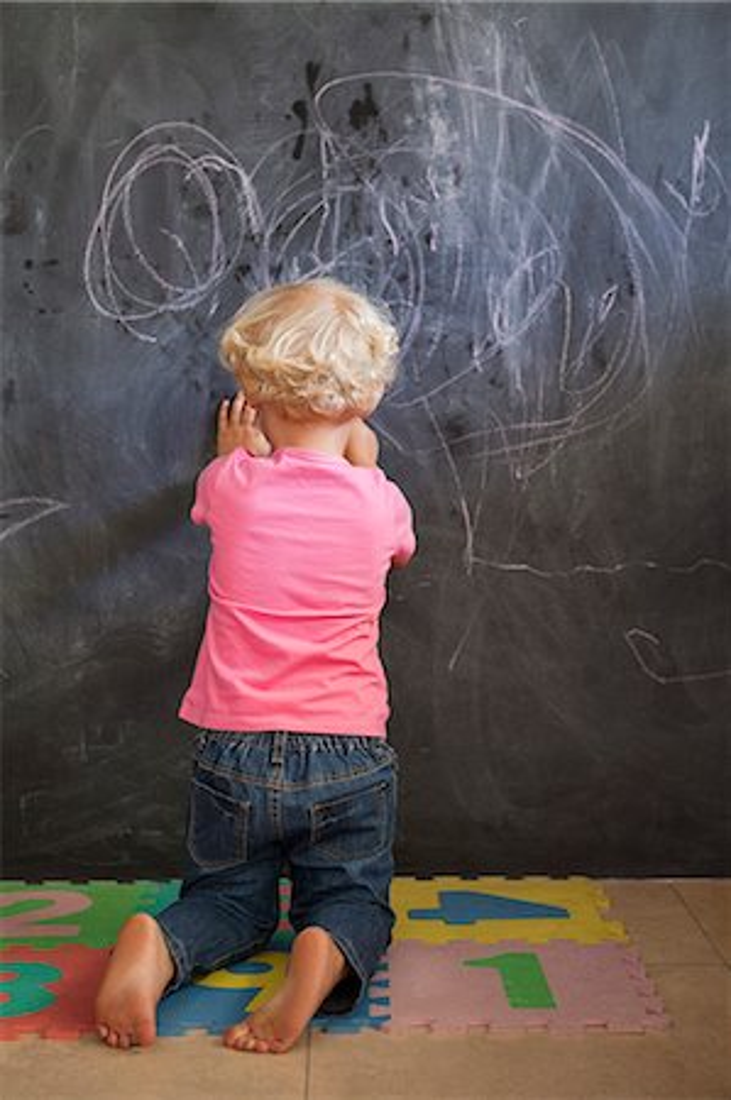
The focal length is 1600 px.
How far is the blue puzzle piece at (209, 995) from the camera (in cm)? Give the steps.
Endpoints: (157, 1030), (274, 972)
Actual size: about 14.9 cm
Size in pixels = sqrt((274 - 157)^2 + (1030 - 972)^2) = 131 px
Distance from the camera = focal length * actual size / size in pixels = 1600 * 14.9 / 131 = 182.0 cm
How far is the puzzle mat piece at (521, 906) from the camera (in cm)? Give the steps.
Endpoints: (393, 911), (611, 911)
Actual size: about 29.7 cm
Size in pixels = 611 - 393 = 218 px
Distance from the camera = focal length * actual size / size in pixels = 1600 * 29.7 / 218 = 218.0 cm
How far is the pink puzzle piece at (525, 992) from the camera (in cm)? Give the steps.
Endpoints: (391, 985), (654, 989)
Actual size: about 31.4 cm
Size in pixels = sqrt((654 - 391)^2 + (989 - 985)^2) = 263 px
Distance from the camera = focal length * actual size / size in pixels = 1600 * 31.4 / 263 = 191.0 cm
